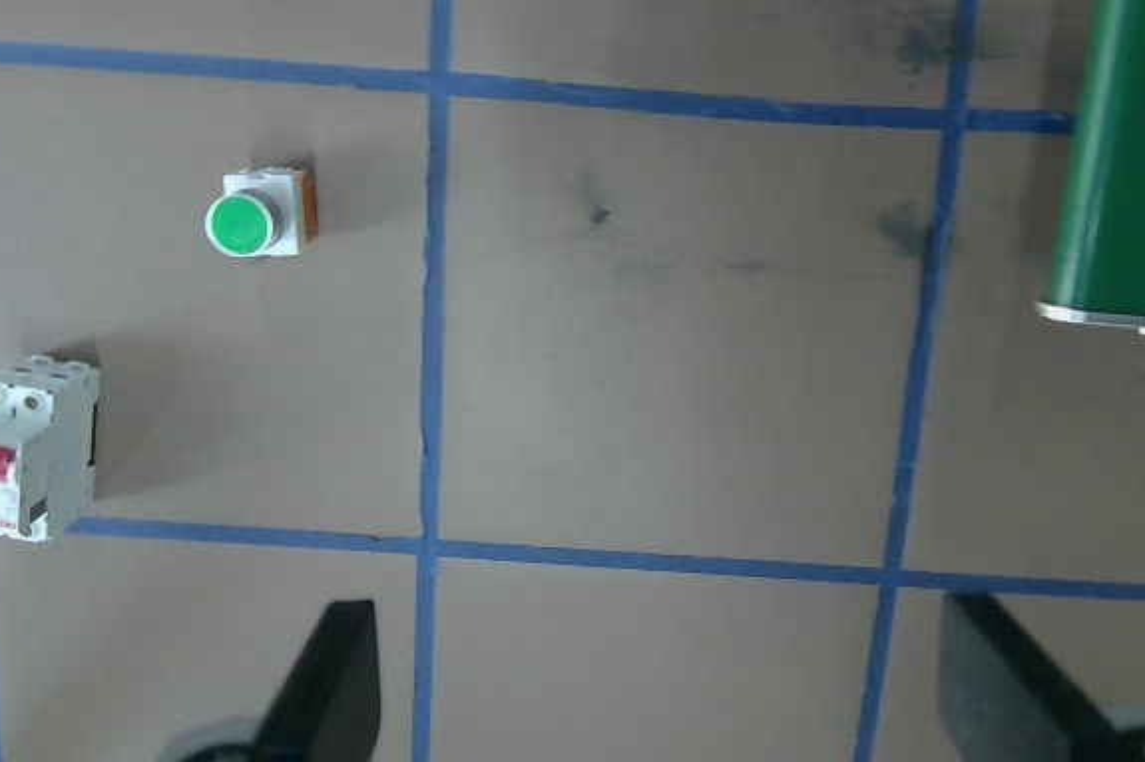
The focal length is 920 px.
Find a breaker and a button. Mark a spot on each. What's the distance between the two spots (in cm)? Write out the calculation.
Breaker: at (16, 448), depth ≈ 40.2 cm
Button: at (257, 219), depth ≈ 38.6 cm
Difference in the image plane ≈ 15.0 cm
Depth difference = 40.2 − 38.6 = 1.6 cm
Distance = √(difference in the image plane² + depth difference²) = √(15.0² + 1.6²) = 15.1 cm
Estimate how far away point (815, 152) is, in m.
0.438
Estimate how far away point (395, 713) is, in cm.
50.1
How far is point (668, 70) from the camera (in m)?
0.431
